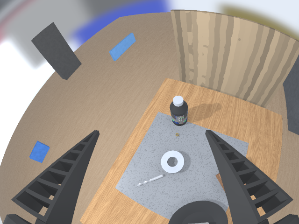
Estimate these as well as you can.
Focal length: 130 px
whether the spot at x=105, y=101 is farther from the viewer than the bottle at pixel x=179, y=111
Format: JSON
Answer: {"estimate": true}
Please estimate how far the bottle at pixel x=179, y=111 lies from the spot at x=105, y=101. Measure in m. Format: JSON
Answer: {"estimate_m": 1.742}
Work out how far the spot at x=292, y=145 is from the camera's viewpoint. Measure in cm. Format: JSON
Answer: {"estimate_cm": 86.4}
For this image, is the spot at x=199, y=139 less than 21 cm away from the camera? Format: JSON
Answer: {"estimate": false}
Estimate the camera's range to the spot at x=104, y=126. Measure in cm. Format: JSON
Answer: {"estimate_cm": 168.3}
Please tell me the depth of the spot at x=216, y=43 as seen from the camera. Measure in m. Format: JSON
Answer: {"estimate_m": 0.468}
